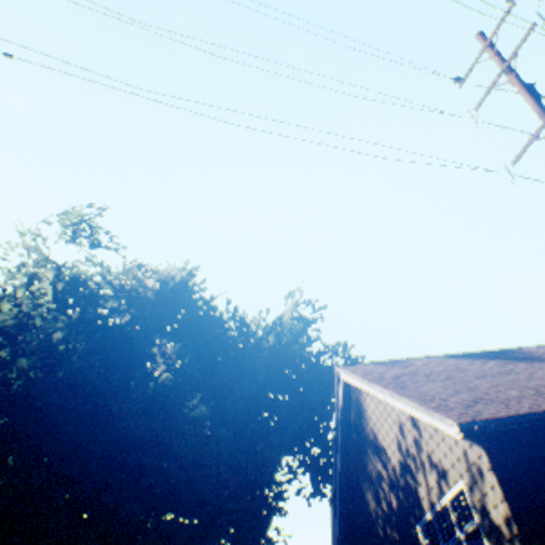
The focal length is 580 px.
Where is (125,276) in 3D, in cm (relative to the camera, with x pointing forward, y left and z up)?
(3574, 865, -10)

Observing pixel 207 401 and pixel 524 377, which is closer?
pixel 524 377

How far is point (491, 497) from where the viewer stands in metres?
11.3

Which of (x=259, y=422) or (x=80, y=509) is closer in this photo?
(x=80, y=509)

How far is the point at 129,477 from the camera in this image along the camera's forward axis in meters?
34.8

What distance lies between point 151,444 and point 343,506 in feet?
48.9

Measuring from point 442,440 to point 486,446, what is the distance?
1567 mm

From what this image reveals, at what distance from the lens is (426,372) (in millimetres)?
16505

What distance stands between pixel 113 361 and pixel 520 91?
2578cm

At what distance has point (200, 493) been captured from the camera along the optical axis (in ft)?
111

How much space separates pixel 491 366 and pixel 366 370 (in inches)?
142

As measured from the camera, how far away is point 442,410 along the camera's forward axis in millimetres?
12405

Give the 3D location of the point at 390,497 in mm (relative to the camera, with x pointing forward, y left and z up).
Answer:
(15950, -3199, -5912)

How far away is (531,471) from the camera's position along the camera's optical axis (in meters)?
11.3

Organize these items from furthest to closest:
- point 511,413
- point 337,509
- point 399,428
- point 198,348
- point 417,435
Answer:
point 198,348
point 337,509
point 399,428
point 417,435
point 511,413

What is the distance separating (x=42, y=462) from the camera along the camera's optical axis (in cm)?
3019

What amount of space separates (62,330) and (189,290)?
23.9ft

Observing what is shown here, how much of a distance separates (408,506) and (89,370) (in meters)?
19.3

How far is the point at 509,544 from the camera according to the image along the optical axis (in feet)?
35.6

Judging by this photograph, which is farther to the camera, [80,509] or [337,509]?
[80,509]

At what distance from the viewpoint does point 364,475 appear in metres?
17.7

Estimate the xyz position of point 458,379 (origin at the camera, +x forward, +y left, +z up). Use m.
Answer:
(15.32, -4.96, -2.78)

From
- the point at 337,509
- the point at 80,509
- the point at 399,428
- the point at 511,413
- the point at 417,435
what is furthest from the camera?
the point at 80,509
